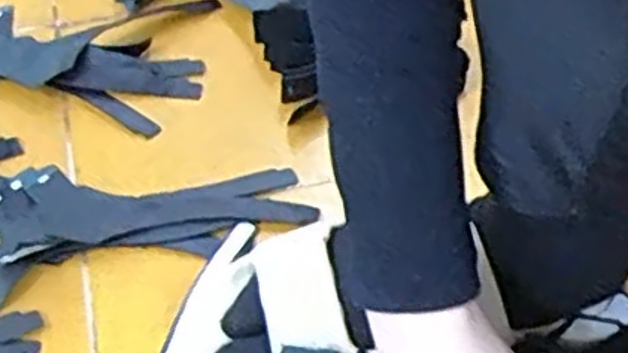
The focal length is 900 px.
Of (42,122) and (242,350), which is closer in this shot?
(242,350)

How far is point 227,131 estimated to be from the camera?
643 mm

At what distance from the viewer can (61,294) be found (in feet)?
1.77

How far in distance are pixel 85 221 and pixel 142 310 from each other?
0.245ft

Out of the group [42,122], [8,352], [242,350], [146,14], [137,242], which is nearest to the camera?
[242,350]

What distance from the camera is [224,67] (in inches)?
26.49

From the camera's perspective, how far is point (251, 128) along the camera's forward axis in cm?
64.4

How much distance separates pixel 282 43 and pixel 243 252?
0.547 feet

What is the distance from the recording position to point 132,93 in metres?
0.65

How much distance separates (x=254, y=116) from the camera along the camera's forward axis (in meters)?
0.65

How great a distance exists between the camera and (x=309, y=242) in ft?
1.90

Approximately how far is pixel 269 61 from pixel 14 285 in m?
0.24

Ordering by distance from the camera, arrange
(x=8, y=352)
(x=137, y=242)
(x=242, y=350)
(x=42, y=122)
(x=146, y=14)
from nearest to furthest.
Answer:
(x=242, y=350) < (x=8, y=352) < (x=137, y=242) < (x=42, y=122) < (x=146, y=14)

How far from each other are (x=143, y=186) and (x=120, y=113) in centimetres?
6.2

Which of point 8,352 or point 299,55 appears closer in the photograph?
point 8,352

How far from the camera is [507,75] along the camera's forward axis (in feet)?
1.21

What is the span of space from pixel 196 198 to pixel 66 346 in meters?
0.13

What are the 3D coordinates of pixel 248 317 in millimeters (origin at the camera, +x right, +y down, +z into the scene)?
(-35, 75, 476)

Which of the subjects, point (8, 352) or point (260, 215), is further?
point (260, 215)

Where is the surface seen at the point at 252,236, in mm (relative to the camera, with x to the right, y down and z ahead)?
(-39, 38, 572)

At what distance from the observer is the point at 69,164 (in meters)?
0.61

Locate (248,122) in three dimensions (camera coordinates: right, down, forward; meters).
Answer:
(-0.047, -0.038, 0.647)

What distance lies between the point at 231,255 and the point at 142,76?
0.564 ft
